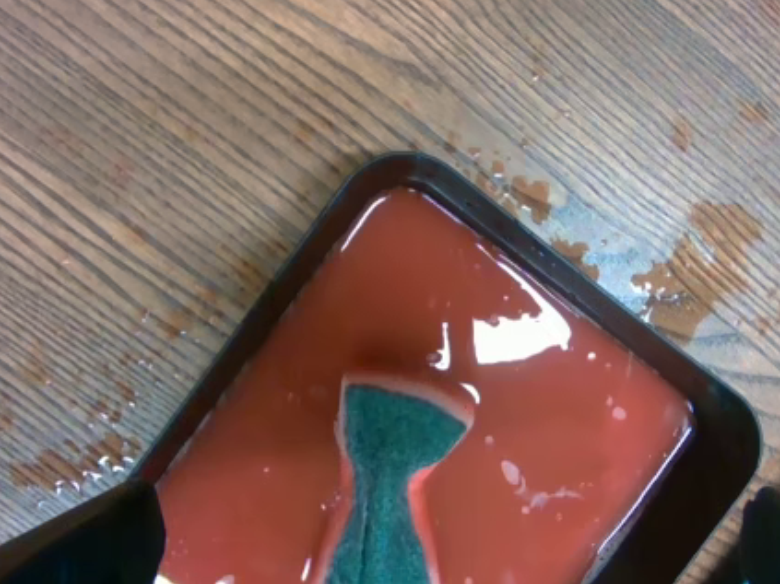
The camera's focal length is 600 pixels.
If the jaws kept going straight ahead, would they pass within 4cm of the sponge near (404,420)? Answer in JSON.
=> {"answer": false}
